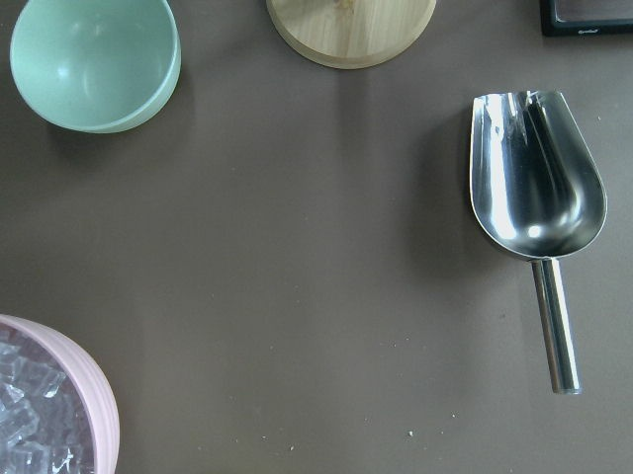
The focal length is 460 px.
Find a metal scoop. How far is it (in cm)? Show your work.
Pixel: (539, 202)
Edge pixels: (511, 252), (607, 209)
Size in the image = √((607 − 511)² + (252 − 209)²) = 105 px
True size ≈ 7.5 cm
Depth = focal length × true size / size in the image = 460 × 7.5 / 105 = 32.9 cm
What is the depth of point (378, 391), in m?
0.37
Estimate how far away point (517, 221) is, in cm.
35.2
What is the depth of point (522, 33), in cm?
39.1
